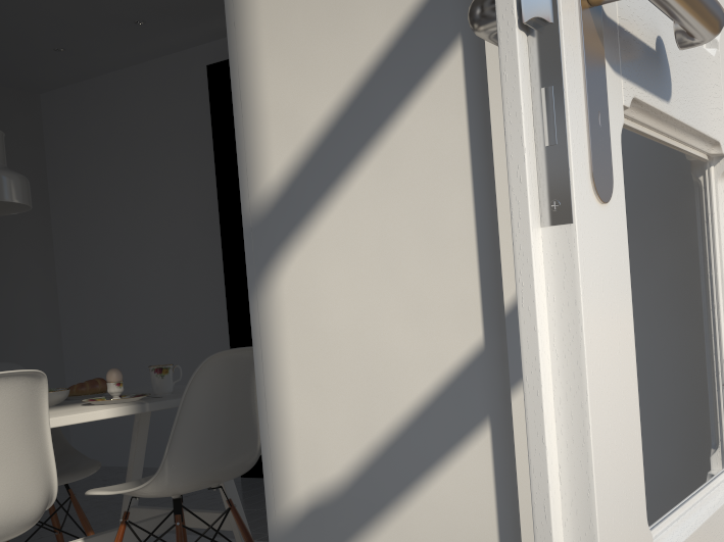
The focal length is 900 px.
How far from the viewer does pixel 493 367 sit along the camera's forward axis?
133 centimetres

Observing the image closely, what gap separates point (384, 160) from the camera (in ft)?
4.71

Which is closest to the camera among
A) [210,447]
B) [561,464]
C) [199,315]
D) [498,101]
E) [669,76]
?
[561,464]

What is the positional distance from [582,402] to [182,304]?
5327mm

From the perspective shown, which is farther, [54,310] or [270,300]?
[54,310]

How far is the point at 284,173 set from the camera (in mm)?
1552

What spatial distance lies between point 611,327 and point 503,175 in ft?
2.26

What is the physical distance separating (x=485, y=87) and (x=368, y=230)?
290 mm

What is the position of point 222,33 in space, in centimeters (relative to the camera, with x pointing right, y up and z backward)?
(-80, 137, -544)

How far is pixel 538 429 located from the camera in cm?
57

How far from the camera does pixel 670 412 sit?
1.13 metres

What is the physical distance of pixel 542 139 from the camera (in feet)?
1.91

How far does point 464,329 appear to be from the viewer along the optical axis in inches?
53.3

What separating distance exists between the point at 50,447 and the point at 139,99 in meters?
4.16

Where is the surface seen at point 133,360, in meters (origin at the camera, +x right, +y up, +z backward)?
(-1.49, -0.59, -6.00)

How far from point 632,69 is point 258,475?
4694 mm

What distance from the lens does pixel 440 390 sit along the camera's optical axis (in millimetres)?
1378

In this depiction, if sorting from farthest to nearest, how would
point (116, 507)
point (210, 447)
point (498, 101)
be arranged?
point (116, 507) → point (210, 447) → point (498, 101)

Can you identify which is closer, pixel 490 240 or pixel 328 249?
pixel 490 240

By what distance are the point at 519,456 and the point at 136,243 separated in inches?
198

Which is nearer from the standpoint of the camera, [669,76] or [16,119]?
[669,76]

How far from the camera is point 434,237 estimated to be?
1.38m

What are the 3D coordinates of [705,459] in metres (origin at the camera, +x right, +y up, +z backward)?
(0.44, -0.24, -1.11)
